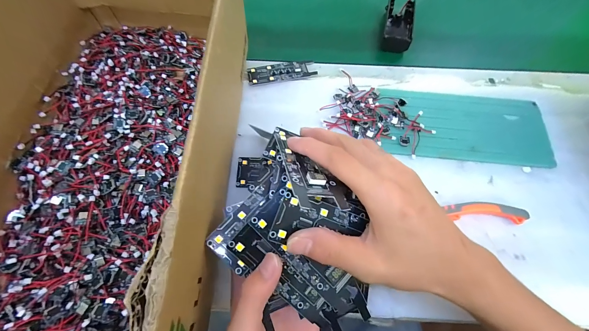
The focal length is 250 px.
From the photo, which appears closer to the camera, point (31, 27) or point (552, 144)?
point (31, 27)

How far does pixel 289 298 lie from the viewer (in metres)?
0.187

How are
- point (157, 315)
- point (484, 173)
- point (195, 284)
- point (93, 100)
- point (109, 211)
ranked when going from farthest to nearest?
point (484, 173) → point (93, 100) → point (109, 211) → point (195, 284) → point (157, 315)

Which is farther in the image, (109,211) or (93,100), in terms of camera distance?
(93,100)

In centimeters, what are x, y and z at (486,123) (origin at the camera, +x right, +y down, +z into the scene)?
(25.6, -5.6, 33.2)

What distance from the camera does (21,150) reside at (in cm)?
24.3

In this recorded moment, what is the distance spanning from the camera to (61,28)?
0.920 ft

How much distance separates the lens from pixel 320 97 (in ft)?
1.138

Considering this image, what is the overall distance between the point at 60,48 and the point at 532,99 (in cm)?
60.4

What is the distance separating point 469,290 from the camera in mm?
171

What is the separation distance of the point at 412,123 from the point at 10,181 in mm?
440

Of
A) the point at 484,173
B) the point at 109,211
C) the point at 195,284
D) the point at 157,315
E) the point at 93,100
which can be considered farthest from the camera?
the point at 484,173

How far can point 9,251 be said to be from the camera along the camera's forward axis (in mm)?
227

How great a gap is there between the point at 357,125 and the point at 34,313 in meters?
0.357

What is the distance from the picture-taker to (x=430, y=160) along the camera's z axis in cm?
31.0

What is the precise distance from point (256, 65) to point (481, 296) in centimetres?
36.2

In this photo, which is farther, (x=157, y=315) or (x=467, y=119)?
(x=467, y=119)

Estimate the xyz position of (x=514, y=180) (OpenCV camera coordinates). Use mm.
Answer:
(274, 19, 311)

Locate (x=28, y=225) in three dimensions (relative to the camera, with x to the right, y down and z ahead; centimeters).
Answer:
(-24.9, 5.6, 23.3)

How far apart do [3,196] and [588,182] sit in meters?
0.641

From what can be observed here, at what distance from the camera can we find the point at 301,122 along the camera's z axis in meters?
0.330

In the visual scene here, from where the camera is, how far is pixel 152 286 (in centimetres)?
11.2

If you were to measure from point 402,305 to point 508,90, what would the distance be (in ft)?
1.125
